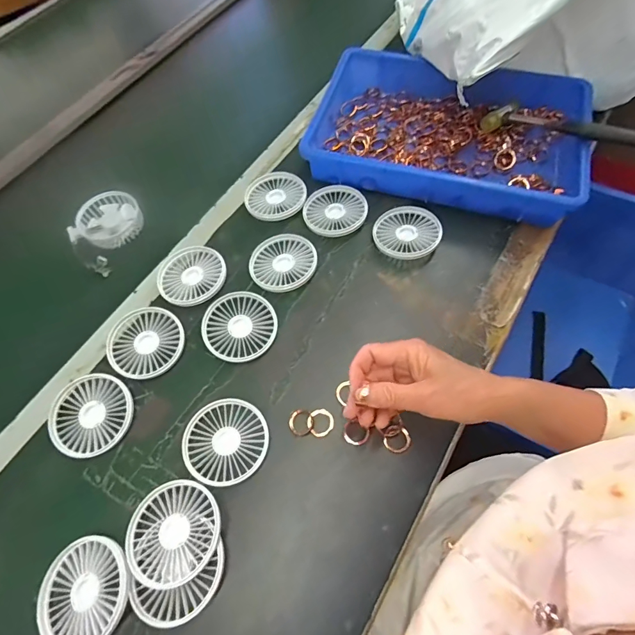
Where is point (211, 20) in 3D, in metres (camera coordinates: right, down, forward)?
(-0.237, -0.665, 0.858)

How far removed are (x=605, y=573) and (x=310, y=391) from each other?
28.6 centimetres

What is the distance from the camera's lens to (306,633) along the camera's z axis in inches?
13.58

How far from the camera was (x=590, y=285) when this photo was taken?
2.938ft

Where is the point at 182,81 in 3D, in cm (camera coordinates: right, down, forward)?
(-30.3, -53.1, 86.2)

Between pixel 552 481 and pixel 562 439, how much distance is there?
65 millimetres

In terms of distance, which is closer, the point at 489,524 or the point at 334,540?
the point at 489,524

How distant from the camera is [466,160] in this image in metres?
0.561

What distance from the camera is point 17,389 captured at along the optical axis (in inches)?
25.11

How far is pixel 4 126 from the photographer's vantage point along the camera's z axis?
0.867m

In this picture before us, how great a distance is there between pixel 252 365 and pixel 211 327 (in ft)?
0.227

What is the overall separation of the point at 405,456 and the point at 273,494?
14.2cm

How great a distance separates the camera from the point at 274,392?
0.435 metres

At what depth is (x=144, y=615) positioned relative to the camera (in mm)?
342

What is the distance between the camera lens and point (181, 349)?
45.7 centimetres

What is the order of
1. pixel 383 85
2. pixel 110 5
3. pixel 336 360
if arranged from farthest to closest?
pixel 110 5 → pixel 383 85 → pixel 336 360

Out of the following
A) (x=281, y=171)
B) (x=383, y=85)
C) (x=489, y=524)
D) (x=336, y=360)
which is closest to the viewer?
(x=489, y=524)

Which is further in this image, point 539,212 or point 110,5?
point 110,5

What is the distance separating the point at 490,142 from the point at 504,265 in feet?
0.679

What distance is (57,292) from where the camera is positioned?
71.9 centimetres

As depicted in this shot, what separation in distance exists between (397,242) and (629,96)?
0.415m

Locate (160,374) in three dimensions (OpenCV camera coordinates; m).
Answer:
(-0.184, 0.067, 0.450)

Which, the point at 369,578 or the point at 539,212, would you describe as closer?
the point at 369,578
